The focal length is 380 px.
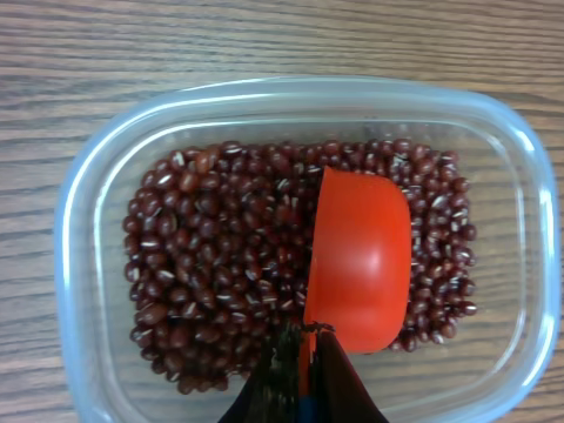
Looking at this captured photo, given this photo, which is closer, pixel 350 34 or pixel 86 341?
pixel 86 341

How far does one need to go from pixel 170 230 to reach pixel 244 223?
26mm

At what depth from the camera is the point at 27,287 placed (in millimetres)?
171

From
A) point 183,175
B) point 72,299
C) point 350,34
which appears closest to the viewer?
point 72,299

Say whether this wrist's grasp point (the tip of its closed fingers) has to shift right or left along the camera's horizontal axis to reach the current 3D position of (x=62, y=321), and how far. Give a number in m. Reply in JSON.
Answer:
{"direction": "left", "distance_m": 0.065}

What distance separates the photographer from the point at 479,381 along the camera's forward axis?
204mm

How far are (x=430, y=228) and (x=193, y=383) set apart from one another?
110 mm

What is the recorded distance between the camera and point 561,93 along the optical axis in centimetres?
20.6

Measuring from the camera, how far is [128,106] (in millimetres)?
174

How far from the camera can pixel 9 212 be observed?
16.9 centimetres

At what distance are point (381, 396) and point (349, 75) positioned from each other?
6.52 inches

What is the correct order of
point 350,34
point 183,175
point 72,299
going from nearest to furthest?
point 72,299, point 183,175, point 350,34

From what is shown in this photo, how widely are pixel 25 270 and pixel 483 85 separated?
23.9cm

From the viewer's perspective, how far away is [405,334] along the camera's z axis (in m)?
0.161

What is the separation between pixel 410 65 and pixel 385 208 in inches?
4.03

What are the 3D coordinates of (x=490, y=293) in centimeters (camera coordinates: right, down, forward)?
(11.6, 4.6, 20.3)

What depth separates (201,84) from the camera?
0.178 meters

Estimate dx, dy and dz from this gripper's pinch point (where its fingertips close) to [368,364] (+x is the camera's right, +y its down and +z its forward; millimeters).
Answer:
(37, 45, 99)

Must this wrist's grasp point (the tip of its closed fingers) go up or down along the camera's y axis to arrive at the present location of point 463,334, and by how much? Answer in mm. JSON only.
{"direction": "down", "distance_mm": 33}

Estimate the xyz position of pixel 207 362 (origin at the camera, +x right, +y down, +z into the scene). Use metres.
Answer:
(-0.027, 0.054, 0.140)

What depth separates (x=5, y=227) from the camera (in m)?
0.169

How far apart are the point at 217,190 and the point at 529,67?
0.188 meters

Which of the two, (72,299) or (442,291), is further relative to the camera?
(442,291)

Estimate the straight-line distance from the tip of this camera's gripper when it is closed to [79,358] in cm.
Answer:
6.1

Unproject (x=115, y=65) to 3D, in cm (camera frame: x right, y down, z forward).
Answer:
(-7.2, -6.4, 17.3)

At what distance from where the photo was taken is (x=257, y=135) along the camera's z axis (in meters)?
0.169

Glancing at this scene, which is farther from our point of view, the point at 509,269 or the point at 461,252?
the point at 509,269
